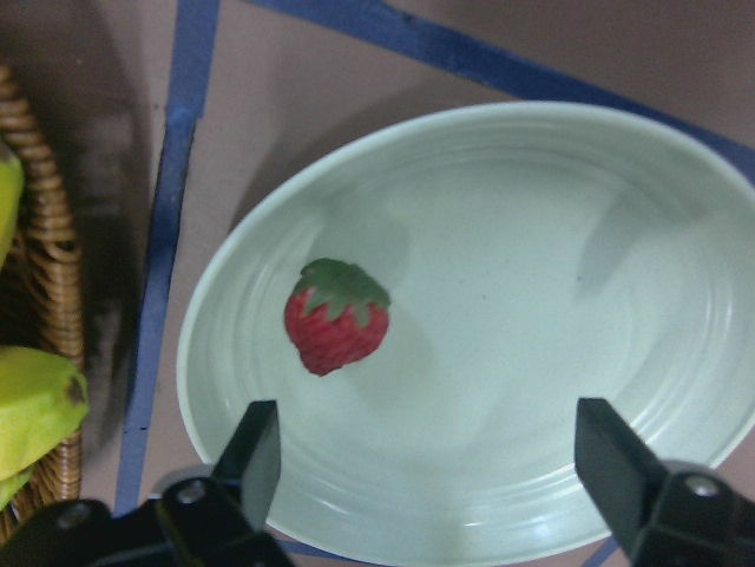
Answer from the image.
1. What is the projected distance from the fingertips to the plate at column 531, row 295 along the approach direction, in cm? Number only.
2.9
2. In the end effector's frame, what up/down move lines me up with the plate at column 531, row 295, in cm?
up by 2.9
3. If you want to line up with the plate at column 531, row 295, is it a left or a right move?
right
